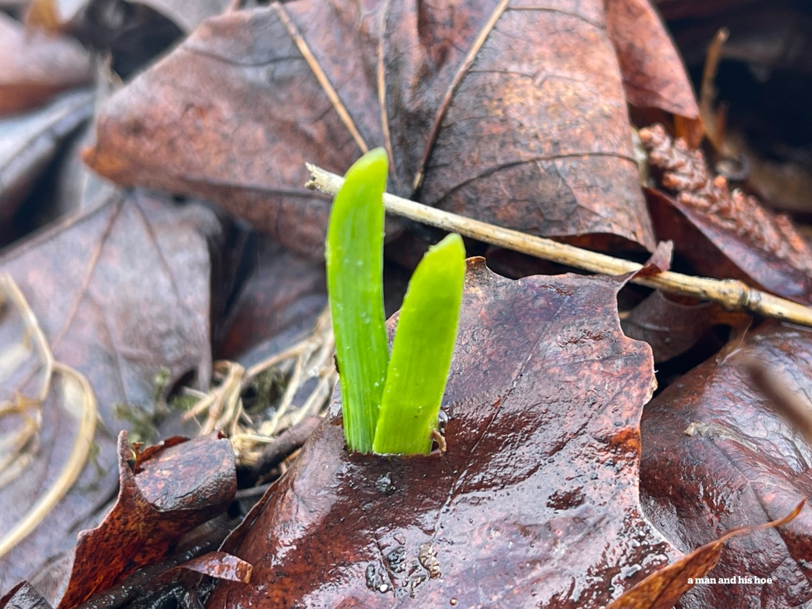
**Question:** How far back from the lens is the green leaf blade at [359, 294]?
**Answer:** 10.0 centimetres.

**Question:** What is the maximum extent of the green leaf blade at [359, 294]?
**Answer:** 3.8 centimetres.

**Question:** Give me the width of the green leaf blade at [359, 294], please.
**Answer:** 0.7 centimetres.

